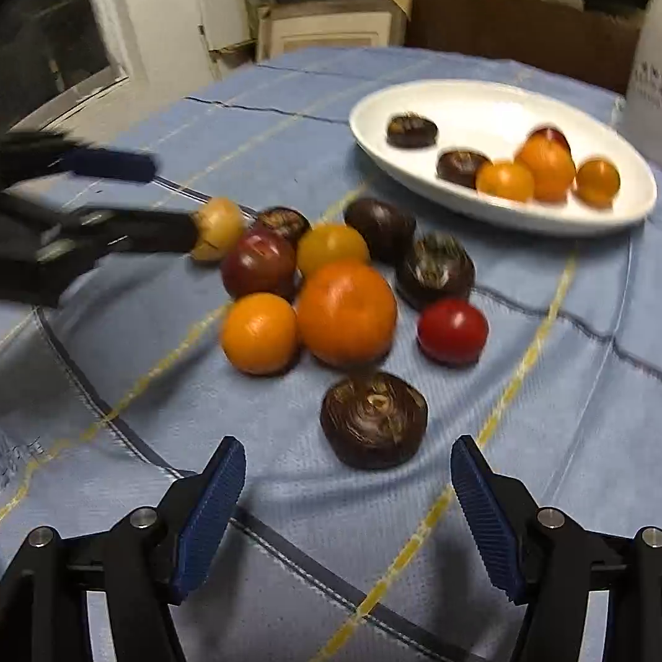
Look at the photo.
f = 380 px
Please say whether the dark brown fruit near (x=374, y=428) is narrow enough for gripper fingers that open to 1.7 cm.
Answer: No
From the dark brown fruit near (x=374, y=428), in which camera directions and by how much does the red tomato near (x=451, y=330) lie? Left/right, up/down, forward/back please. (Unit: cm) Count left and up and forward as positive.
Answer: (-3.4, +3.7, +2.2)
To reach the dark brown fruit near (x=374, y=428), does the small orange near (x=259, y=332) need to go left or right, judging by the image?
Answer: right
